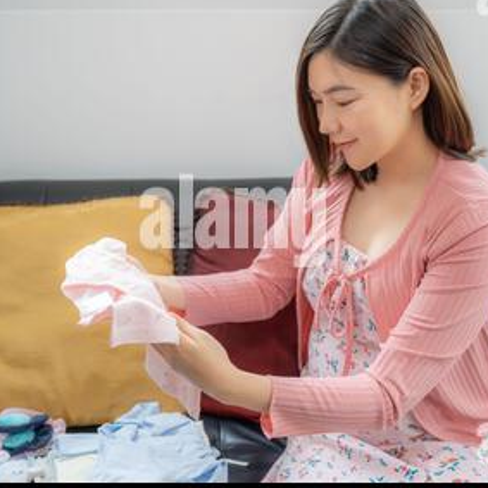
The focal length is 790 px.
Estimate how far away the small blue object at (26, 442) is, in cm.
139.7
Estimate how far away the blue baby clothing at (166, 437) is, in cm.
131.2
